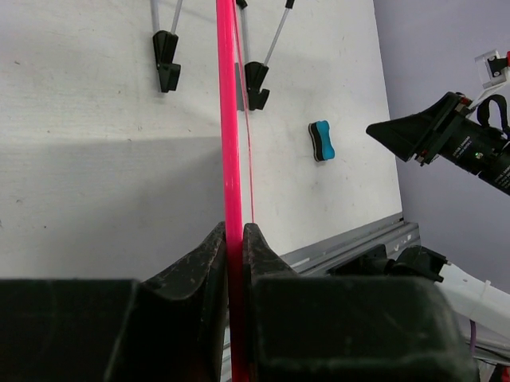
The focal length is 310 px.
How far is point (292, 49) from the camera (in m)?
0.556
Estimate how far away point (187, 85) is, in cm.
41.1
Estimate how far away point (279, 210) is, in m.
0.508
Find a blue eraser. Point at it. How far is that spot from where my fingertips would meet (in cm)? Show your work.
Where the fingertips would meet: pixel (237, 229), depth ≈ 14.9 cm
Blue eraser: pixel (317, 129), depth ≈ 55.7 cm
Forward = object depth - fingertip depth = 55.7 - 14.9 = 40.8 cm
Right of the fingertips ≈ 12.7 cm
Down from the fingertips ≈ -13.2 cm
Total distance = √(forward² + right² + down²) = √(40.8² + 12.7² + (-13.2)²) = 44.7 cm
